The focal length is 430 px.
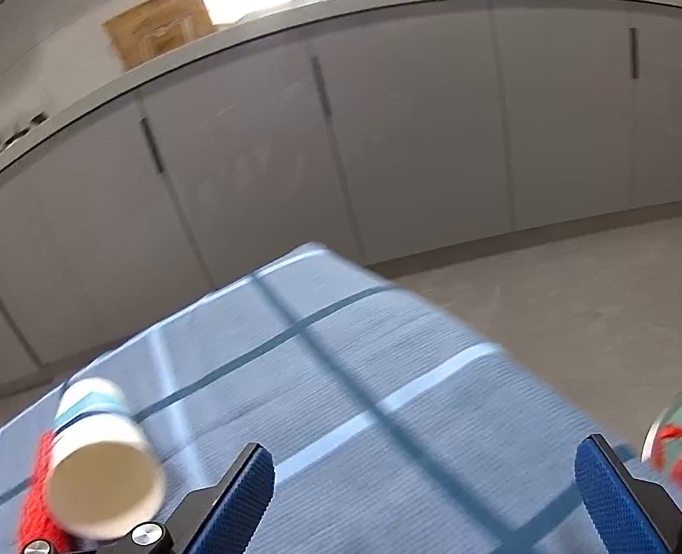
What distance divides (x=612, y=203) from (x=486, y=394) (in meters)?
1.174

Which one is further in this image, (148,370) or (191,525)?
(148,370)

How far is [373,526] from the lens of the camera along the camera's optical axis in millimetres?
169

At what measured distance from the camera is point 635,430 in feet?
2.036

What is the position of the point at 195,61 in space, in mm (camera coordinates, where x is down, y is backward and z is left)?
(-500, -879, 354)

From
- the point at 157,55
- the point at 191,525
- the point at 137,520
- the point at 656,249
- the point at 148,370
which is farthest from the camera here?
the point at 157,55

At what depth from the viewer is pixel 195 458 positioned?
230mm

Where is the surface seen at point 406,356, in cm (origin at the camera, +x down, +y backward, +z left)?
(4.7, -25.4, -3.9)

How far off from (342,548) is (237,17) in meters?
1.552

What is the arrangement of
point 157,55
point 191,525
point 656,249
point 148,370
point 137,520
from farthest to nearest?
1. point 157,55
2. point 656,249
3. point 148,370
4. point 137,520
5. point 191,525

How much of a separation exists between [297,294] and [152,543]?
0.923ft

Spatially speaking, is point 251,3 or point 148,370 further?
point 251,3

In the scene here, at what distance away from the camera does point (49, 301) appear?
1166 millimetres

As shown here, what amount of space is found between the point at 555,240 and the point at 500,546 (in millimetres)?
1203

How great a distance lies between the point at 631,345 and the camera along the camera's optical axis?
786mm

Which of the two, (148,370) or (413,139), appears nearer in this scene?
(148,370)

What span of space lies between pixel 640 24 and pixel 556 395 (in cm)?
117.5

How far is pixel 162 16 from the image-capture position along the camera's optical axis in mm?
1153

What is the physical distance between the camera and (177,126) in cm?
95.6

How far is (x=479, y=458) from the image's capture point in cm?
18.2

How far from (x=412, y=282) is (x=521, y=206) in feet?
1.212

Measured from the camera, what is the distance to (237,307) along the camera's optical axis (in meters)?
0.356

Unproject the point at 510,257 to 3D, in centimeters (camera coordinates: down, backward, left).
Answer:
(-6.4, -116.9, -47.9)
